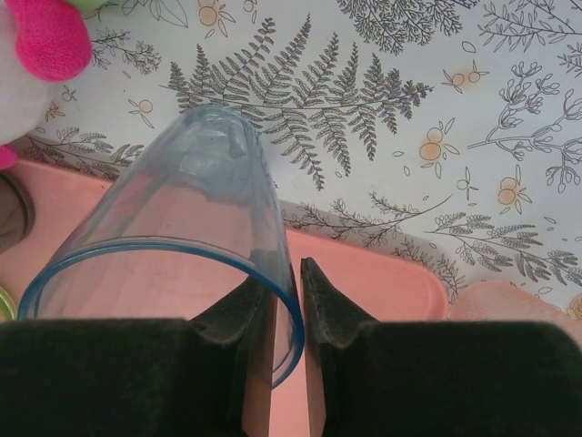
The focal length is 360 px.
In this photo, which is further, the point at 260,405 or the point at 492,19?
the point at 492,19

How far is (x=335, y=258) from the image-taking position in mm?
243

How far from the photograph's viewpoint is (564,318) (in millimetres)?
194

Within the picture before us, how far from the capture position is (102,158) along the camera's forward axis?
238 mm

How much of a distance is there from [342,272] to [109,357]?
222mm

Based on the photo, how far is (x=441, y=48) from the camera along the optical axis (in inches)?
8.01

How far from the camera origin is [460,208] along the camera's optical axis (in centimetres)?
23.0

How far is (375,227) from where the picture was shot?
238 millimetres

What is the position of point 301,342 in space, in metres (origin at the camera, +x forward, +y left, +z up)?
(0.120, -0.003, -0.042)

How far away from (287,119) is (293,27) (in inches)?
2.04

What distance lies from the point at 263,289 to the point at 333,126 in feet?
0.474

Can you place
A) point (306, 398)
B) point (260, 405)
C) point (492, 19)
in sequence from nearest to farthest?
1. point (260, 405)
2. point (492, 19)
3. point (306, 398)

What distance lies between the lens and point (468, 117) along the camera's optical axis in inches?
8.40

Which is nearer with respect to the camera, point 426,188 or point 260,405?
point 260,405

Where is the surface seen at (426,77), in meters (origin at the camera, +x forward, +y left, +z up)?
(0.209, -0.079, 0.082)

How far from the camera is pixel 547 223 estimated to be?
0.751 ft

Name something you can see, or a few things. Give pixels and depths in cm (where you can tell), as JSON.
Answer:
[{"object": "salmon-pink tray", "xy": [382, 285], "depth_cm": 24.7}, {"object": "bluish glass", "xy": [174, 259]}]

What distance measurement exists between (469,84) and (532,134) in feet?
0.163
